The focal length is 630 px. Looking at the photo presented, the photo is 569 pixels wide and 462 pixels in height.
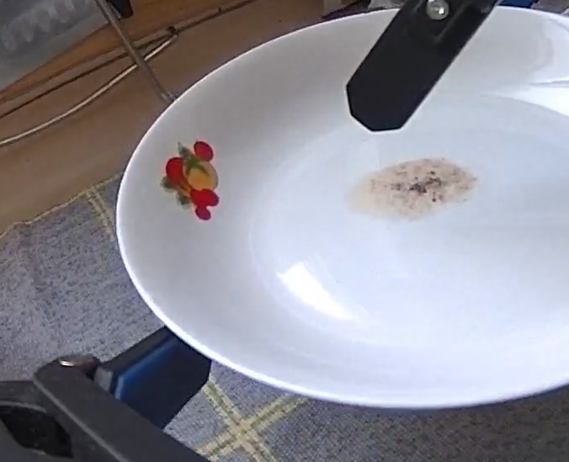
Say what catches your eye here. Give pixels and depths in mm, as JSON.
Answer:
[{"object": "white plate", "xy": [441, 243], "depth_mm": 168}, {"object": "grey cloth", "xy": [29, 278], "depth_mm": 270}]

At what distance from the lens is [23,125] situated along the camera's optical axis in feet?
1.211

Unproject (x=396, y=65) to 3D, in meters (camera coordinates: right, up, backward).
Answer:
(0.027, 0.041, -0.148)

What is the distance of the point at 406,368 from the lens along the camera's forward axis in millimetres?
135

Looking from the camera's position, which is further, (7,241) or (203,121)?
(7,241)

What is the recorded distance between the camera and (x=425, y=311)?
0.498 ft

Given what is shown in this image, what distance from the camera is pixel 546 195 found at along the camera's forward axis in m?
0.168

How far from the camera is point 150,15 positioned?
1.012 feet

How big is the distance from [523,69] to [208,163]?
0.111 meters

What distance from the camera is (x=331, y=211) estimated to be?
0.609ft

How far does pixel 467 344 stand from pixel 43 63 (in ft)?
0.809

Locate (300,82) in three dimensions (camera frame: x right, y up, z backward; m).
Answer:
(0.005, 0.051, -0.212)

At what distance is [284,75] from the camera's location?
21.2cm

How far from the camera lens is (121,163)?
0.323 meters

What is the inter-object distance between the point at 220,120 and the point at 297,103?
0.090ft

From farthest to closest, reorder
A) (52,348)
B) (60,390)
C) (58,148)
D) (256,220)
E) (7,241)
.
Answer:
1. (58,148)
2. (7,241)
3. (52,348)
4. (256,220)
5. (60,390)

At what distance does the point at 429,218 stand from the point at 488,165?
0.093ft

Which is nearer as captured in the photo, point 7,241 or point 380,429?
point 380,429
